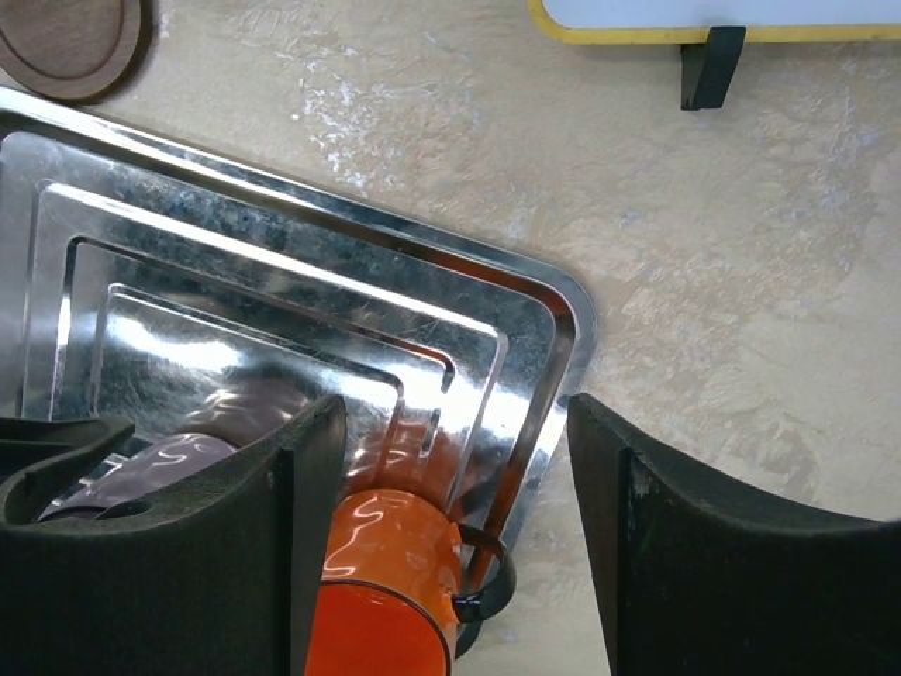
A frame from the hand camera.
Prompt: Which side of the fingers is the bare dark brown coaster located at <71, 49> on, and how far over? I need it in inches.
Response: left: 7.4 inches

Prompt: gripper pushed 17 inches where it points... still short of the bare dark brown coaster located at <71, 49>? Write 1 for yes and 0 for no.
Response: 0

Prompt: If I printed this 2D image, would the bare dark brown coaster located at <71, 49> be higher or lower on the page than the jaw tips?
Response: higher

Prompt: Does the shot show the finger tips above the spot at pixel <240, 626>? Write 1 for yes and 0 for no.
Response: 1

